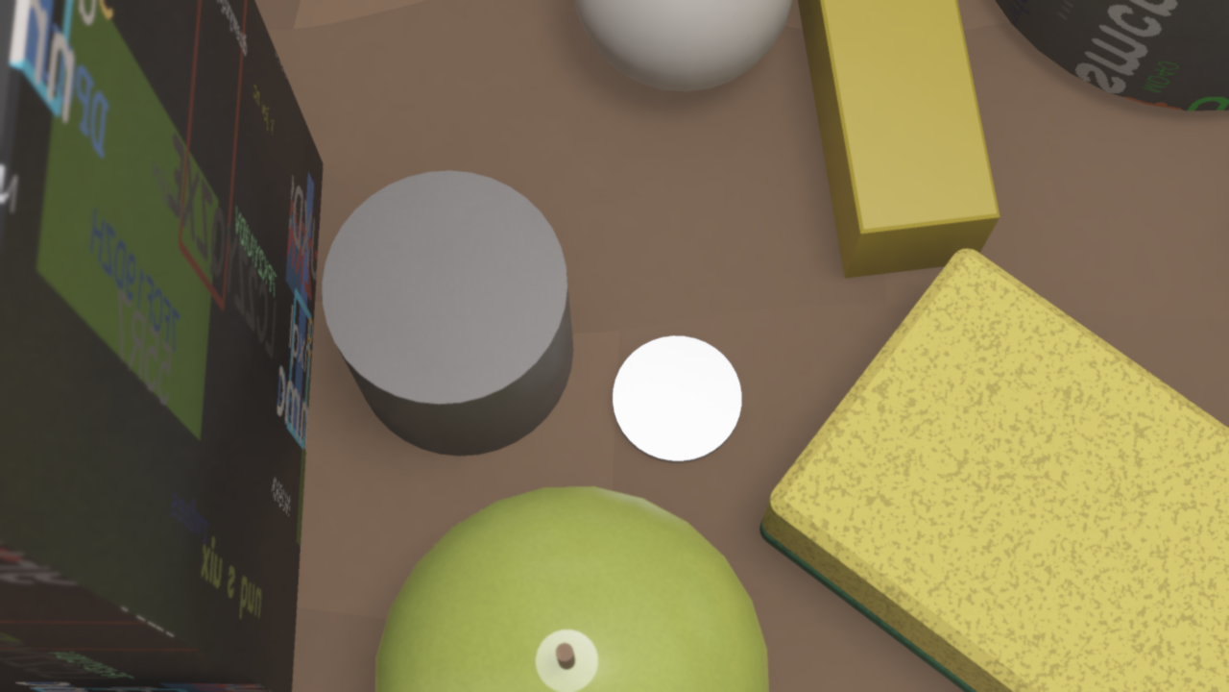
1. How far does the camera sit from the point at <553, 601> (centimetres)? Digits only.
25.7
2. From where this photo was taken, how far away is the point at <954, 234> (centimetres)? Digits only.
31.2
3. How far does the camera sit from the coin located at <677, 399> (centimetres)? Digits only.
32.0
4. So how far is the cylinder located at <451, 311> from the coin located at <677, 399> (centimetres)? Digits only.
5.1
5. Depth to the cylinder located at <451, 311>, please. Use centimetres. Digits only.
28.9
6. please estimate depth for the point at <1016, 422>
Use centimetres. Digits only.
29.2
